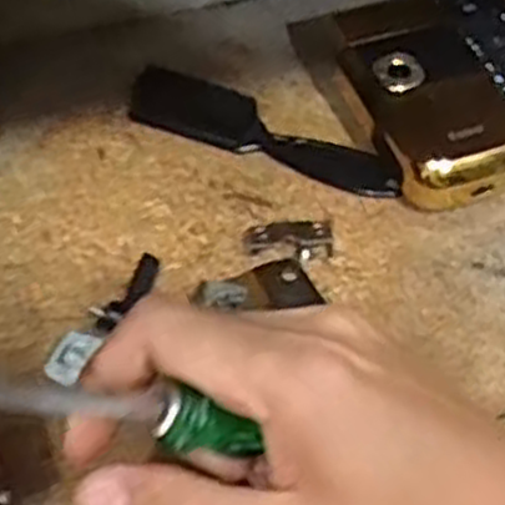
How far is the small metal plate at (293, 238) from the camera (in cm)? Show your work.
Opposite edges: (242, 240), (333, 240)
Real span parallel to the image plane ≈ 3.9 cm
Span in pixels = 333 − 242 = 91 px
Focal length ≈ 970 px
Depth = focal length × real span / span in pixels = 970 × 3.9 / 91 = 41.6 cm
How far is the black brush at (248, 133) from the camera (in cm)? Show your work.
Opposite edges: (132, 88), (398, 176)
Real span parallel to the image plane ≈ 13.1 cm
Span in pixels = √((398 − 132)² + (176 − 88)²) = 280 px
Depth = focal length × real span / span in pixels = 970 × 13.1 / 280 = 45.4 cm
